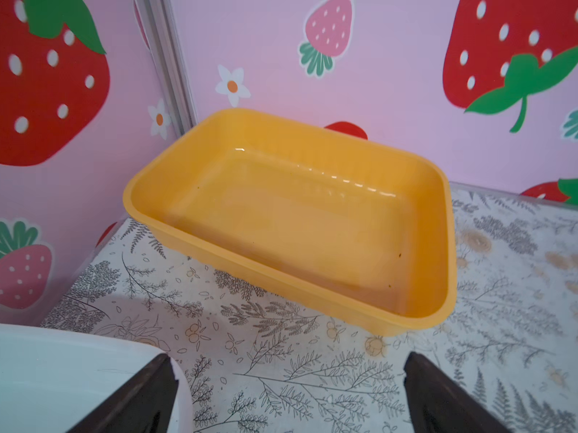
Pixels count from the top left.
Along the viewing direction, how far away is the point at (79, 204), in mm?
291
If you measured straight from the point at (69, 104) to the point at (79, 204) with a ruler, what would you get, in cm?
10.3
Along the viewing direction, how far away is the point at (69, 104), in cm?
26.4
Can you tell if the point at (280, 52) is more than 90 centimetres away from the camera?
no
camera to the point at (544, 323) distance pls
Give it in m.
0.255
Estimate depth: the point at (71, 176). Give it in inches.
11.0
